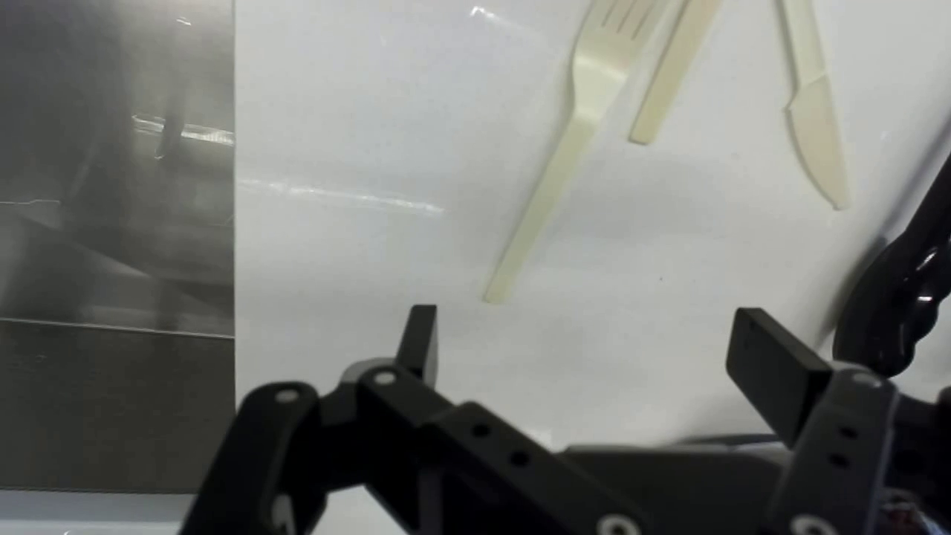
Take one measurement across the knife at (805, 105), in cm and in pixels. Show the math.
Real size ≈ 1.9 cm
Edge pixels: (785, 110), (831, 100)
Size in the image = √((831 - 785)² + (110 - 100)²) = 47 px
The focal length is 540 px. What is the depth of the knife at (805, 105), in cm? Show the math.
Depth = focal length × real size / size in the image = 540 × 1.9 / 47 = 21.8 cm
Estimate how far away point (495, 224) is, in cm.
22.7
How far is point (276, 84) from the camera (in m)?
0.191
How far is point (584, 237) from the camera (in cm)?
23.5
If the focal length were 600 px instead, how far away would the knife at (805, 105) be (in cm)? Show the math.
Depth = focal length × real size / size in the image = 600 × 1.9 / 47 = 24.3 cm
